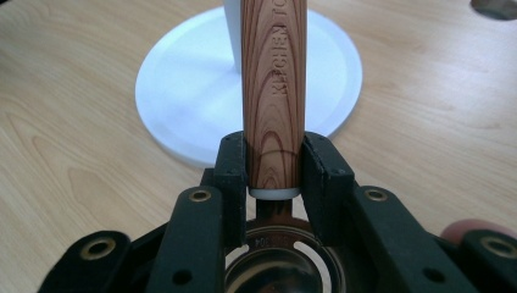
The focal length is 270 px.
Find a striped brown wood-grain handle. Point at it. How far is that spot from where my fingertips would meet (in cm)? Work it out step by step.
Where the fingertips would meet: at (278, 161), depth ≈ 11.2 cm
Striped brown wood-grain handle: at (273, 23), depth ≈ 9.0 cm
Forward = object depth - fingertip depth = 9.0 - 11.2 = -2.2 cm
Right of the fingertips ≈ -0.3 cm
Down from the fingertips ≈ -4.8 cm
Distance = √(forward² + right² + down²) = √((-2.2)² + (-0.3)² + (-4.8)²) = 5.3 cm
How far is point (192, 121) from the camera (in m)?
0.219
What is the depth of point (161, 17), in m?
0.320
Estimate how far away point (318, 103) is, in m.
0.217
